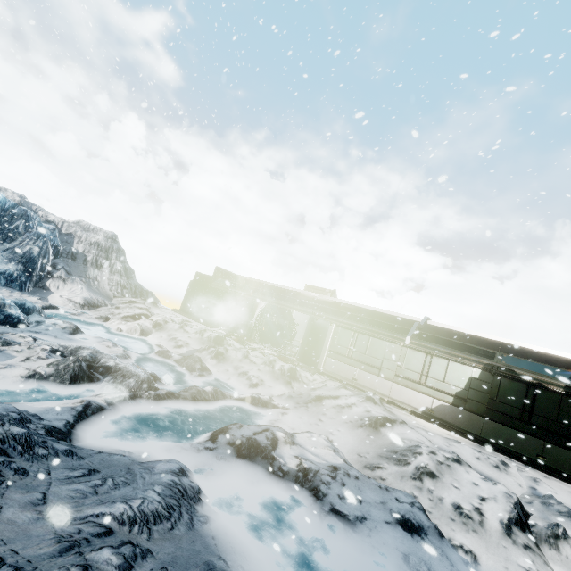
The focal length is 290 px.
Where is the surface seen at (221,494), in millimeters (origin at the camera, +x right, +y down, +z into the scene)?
(-1178, 3864, 5273)

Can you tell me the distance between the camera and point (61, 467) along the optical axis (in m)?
3.70

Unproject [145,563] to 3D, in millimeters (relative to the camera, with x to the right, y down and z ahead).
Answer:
(-1490, 2966, 3047)

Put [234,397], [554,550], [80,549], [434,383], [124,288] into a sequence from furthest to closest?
[124,288], [434,383], [234,397], [554,550], [80,549]

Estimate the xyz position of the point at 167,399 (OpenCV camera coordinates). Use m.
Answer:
(-3.39, 3.26, 8.19)

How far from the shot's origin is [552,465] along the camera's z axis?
9891 mm

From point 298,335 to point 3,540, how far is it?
1467 cm

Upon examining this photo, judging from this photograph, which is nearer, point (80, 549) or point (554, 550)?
point (80, 549)

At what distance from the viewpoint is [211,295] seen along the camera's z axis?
22562mm

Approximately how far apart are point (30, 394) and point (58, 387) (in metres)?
0.52

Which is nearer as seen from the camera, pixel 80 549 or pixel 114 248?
pixel 80 549

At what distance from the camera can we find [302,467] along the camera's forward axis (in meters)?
6.42

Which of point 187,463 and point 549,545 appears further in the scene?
point 549,545

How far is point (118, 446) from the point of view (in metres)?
5.61

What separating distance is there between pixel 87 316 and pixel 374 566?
16.4 metres

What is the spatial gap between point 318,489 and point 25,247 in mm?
21582

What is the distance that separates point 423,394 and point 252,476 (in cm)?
954

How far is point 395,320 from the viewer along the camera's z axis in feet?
54.2

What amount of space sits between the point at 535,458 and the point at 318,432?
806 centimetres

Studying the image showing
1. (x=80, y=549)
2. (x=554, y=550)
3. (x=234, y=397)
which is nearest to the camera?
(x=80, y=549)

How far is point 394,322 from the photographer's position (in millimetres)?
16359

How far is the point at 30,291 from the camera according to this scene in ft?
54.5

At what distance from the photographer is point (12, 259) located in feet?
55.1
